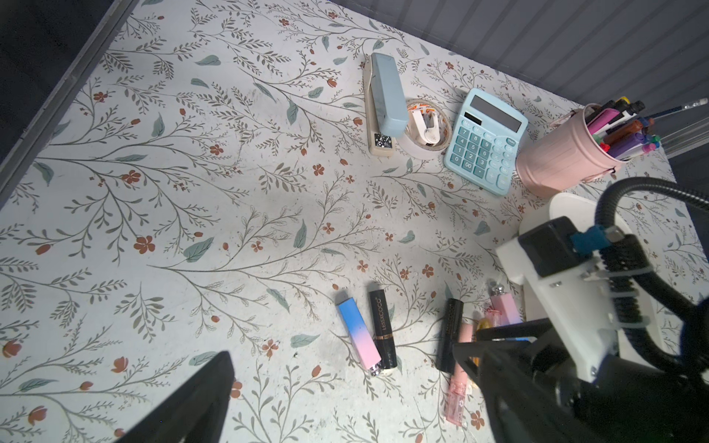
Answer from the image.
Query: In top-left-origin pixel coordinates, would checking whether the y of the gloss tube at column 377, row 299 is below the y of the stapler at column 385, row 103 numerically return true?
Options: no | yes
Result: no
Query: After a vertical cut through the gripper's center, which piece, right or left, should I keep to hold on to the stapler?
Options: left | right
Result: right
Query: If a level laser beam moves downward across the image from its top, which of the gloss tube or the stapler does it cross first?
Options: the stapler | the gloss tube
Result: the stapler
